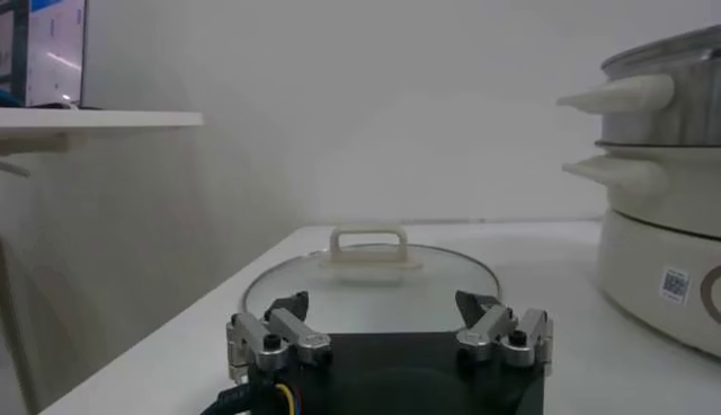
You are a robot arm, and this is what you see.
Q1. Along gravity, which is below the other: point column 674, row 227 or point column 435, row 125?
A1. point column 674, row 227

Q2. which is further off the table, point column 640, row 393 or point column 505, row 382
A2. point column 505, row 382

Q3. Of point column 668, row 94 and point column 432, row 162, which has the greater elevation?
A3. point column 668, row 94

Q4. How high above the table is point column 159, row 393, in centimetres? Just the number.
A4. 0.0

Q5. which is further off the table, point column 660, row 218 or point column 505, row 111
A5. point column 505, row 111

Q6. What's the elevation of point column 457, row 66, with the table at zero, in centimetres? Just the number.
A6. 27.0

